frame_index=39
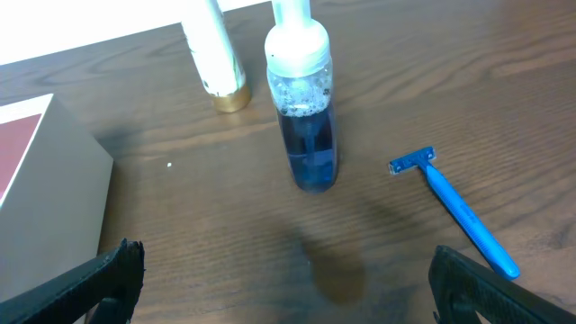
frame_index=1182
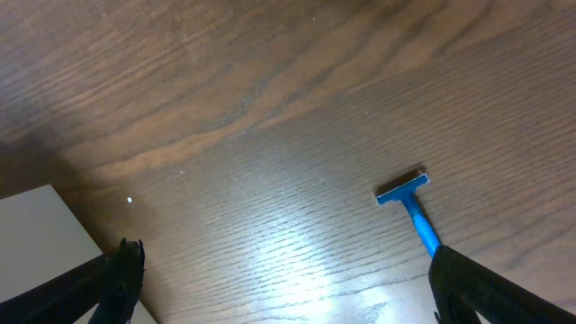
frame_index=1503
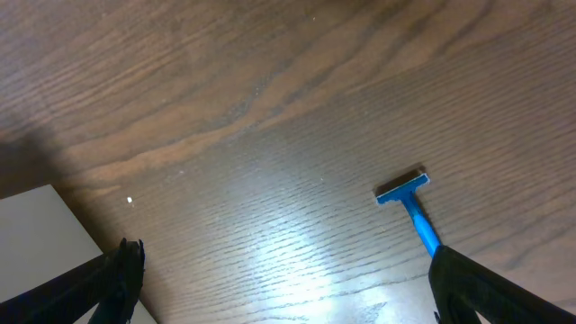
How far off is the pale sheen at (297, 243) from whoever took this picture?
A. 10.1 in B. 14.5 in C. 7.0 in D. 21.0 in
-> A. 10.1 in
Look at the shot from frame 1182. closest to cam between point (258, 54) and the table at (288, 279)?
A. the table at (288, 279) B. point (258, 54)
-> B. point (258, 54)
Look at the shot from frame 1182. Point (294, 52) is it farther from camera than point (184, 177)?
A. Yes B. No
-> B. No
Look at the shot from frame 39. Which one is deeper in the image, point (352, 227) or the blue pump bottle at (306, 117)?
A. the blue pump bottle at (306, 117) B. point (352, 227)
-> B. point (352, 227)
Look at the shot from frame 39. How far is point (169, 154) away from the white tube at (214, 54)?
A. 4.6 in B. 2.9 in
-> A. 4.6 in
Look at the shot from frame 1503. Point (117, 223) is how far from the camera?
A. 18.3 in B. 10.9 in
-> B. 10.9 in
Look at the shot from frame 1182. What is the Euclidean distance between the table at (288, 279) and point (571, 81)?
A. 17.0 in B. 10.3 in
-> B. 10.3 in
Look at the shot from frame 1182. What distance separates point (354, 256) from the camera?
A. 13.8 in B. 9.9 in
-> B. 9.9 in
